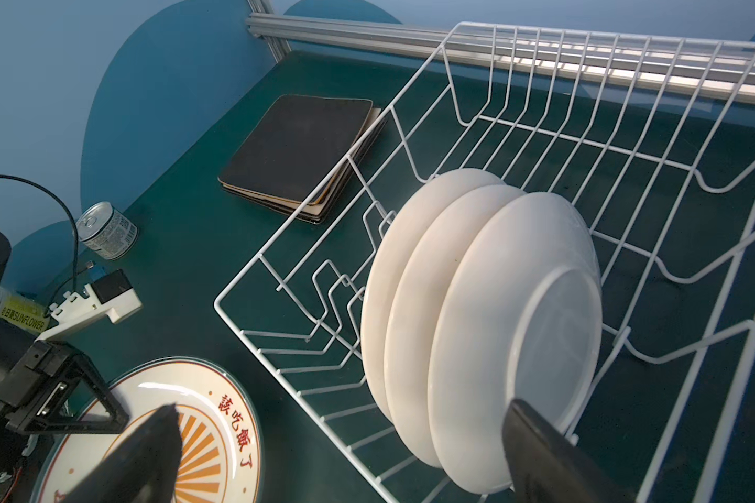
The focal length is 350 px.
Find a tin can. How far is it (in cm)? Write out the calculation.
Location: (106, 231)
Endpoints: (83, 212), (127, 250)
Apparent span = sqrt((127 - 83)^2 + (250 - 212)^2) = 58 px
True span ≈ 9.7 cm
Distance = focal length * true span / apparent span = 350 * 9.7 / 58 = 58.5 cm
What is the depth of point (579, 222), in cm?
25.8
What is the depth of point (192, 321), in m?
0.484
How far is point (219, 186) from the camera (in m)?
0.633
